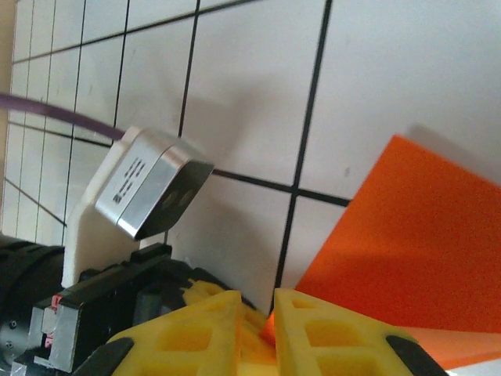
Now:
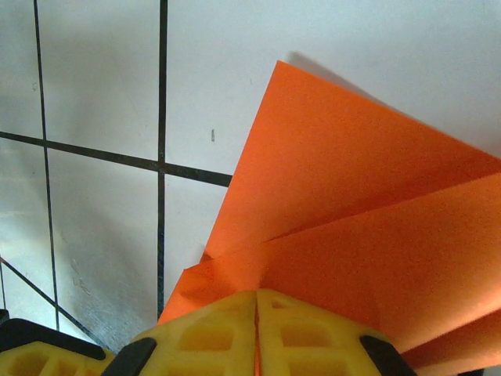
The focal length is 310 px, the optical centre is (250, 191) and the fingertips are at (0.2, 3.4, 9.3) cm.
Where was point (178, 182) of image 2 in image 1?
[308, 202]
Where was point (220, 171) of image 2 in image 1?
[349, 198]
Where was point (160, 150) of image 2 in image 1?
[295, 178]
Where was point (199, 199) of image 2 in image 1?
[326, 216]
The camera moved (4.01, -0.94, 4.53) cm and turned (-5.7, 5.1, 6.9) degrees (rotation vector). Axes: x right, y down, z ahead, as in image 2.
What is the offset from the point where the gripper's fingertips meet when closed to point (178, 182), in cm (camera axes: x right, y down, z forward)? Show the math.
Match in image 1: (308, 202)
Lens distortion: small
With the camera's turn undone = (308, 202) rotated by (5.7, -5.1, -6.9) degrees = (279, 166)
Shift in x = 279 - 178 = 101 px
Pixels from centre = 279 - 250 = 29 px
Depth = (focal length · move right - pixels from centre · move ahead) / shift = (310 · 4.01 - 29 · 4.53) / 101 = (1243.1 - 131.37) / 101 = 1111.73 / 101 = 11.0 cm
Right of the camera = (x - centre x) · depth / focal length = (178 - 250) · 11.0 / 310 = -2.6 cm
Down from the camera = (y - centre y) · depth / focal length = (182 - 191) · 11.0 / 310 = -0.3 cm
Offset = (right, down, depth) - fingertips = (-2.6, -0.3, 11.0) - (0.2, 3.4, 9.3) = (-2.8, -3.7, 1.7) cm
Would closing now pinch that exact spot? no
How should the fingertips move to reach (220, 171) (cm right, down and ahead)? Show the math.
Match in image 1: (349, 198)
Lens distortion: small
With the camera's turn undone = (349, 198) rotated by (5.7, -5.1, -6.9) degrees = (318, 157)
Shift in x = 318 - 220 = 98 px
Pixels from centre = 318 - 250 = 68 px
Depth = (focal length · move right - pixels from centre · move ahead) / shift = (310 · 4.01 - 68 · 4.53) / 98 = (1243.1 - 308.04) / 98 = 935.06 / 98 = 9.5 cm
Right of the camera = (x - centre x) · depth / focal length = (220 - 250) · 9.5 / 310 = -0.9 cm
Down from the camera = (y - centre y) · depth / focal length = (171 - 191) · 9.5 / 310 = -0.6 cm
Offset = (right, down, depth) - fingertips = (-0.9, -0.6, 9.5) - (0.2, 3.4, 9.3) = (-1.1, -4.0, 0.2) cm
Would closing now pinch that exact spot? no
